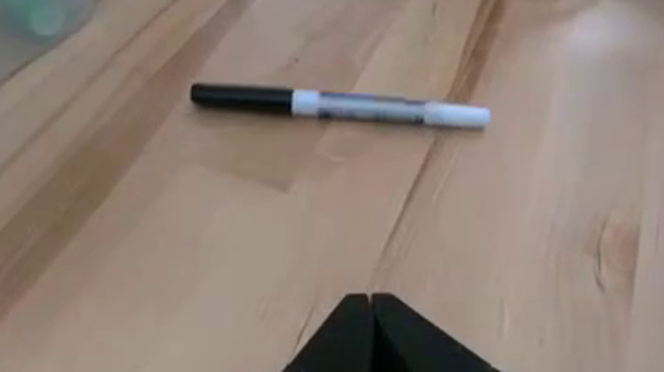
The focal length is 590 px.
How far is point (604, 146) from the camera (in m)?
0.273
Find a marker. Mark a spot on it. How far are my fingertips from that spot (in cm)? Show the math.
Where the fingertips would meet: pixel (375, 325), depth ≈ 11.0 cm
Marker: pixel (228, 97), depth ≈ 27.5 cm
Forward = object depth − fingertip depth = 27.5 − 11.0 = 16.5 cm
Right of the fingertips ≈ -5.3 cm
Down from the fingertips ≈ -7.7 cm
Total distance = √(forward² + right² + down²) = √(16.5² + (-5.3)² + (-7.7)²) = 19.0 cm
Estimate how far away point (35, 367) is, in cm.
19.7
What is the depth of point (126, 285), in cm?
21.8
